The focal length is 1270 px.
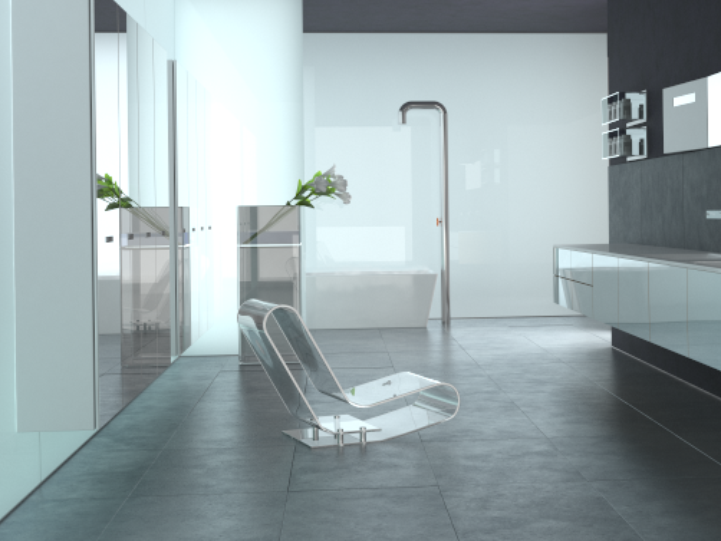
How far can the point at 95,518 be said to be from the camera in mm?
6113

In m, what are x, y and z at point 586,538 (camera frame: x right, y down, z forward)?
(0.97, 1.15, 5.45)

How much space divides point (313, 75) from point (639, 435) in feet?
32.0

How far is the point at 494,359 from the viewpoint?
12.1m

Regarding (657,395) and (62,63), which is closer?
(62,63)

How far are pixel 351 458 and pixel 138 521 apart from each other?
1.67m

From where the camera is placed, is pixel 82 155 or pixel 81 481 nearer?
pixel 82 155

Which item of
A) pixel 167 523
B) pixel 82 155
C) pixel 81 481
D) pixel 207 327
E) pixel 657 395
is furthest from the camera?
pixel 207 327

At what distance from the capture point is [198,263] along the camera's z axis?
1107cm

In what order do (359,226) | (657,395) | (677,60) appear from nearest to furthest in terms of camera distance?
(657,395) < (677,60) < (359,226)

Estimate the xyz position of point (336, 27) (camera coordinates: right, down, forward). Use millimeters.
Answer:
(-301, -3109, 16265)

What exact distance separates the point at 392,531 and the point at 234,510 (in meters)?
0.90

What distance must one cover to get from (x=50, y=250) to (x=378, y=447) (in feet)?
7.88

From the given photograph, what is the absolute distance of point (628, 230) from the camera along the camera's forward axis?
1204 cm

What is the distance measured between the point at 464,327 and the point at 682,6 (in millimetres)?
6260

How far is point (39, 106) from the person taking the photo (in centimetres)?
635

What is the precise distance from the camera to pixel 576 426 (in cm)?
825

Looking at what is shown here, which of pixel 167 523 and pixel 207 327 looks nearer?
pixel 167 523

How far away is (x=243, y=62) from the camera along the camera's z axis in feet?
42.0

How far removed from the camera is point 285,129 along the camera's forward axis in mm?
12830

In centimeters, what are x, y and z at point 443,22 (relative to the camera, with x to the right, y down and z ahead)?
(103, -311, 1577)

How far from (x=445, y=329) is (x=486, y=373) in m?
4.26

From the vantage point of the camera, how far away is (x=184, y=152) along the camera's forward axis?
10.1 m
